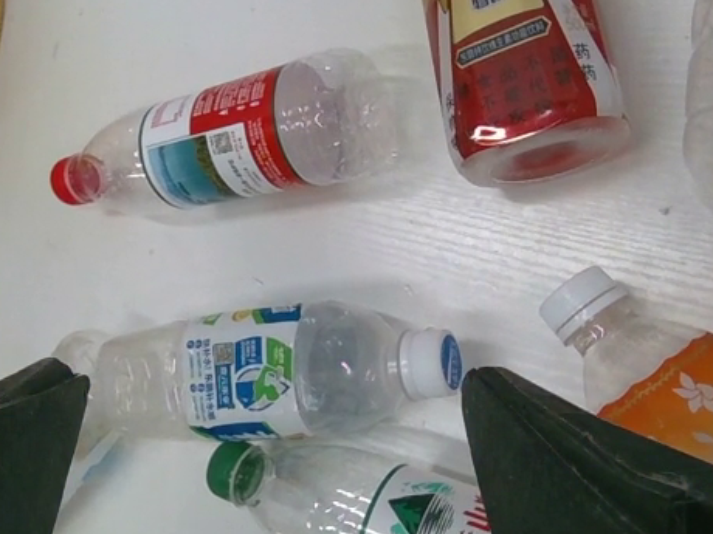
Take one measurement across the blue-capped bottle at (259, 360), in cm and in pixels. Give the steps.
Physical size ≈ 6.1 cm
Edge pixels: (254, 310), (267, 438)
Size in pixels = √((267 - 254)² + (438 - 310)²) = 129 px
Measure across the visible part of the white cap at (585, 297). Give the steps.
Physical size ≈ 2.8 cm
Edge pixels: (548, 326), (609, 279)
Size in pixels = √((609 - 548)² + (326 - 279)²) = 77 px
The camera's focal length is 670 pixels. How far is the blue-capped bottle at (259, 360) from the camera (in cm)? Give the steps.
Distance from the camera = focal length × physical size / size in pixels = 670 × 6.1 / 129 = 31.7 cm
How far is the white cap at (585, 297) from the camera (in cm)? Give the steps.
Distance from the camera = focal length × physical size / size in pixels = 670 × 2.8 / 77 = 24.4 cm
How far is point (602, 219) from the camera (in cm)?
29.2
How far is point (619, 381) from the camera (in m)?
0.236
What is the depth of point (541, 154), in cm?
26.6
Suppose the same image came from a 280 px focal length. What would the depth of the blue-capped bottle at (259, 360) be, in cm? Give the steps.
Distance from the camera = focal length × physical size / size in pixels = 280 × 6.1 / 129 = 13.2 cm
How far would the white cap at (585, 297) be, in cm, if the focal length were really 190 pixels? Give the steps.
Distance from the camera = focal length × physical size / size in pixels = 190 × 2.8 / 77 = 6.9 cm
